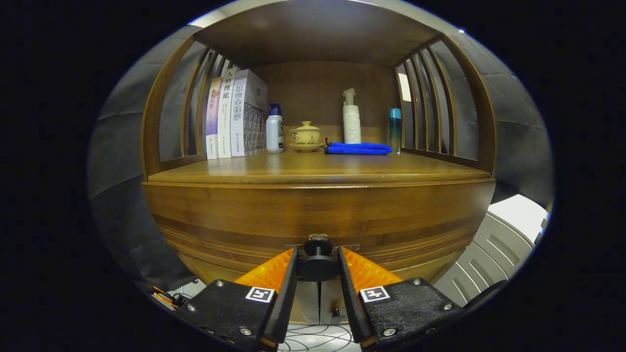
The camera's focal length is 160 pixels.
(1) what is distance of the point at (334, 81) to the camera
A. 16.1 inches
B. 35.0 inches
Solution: A.
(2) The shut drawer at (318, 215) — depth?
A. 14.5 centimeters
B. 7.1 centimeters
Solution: A.
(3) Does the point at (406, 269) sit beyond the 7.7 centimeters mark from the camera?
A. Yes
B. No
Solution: A.
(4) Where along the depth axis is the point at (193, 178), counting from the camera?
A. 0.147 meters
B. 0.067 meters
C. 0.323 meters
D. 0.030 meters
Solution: A.
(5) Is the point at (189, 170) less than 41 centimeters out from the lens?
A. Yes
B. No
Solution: A.
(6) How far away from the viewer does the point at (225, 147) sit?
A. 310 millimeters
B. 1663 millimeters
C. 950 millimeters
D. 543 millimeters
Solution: A.
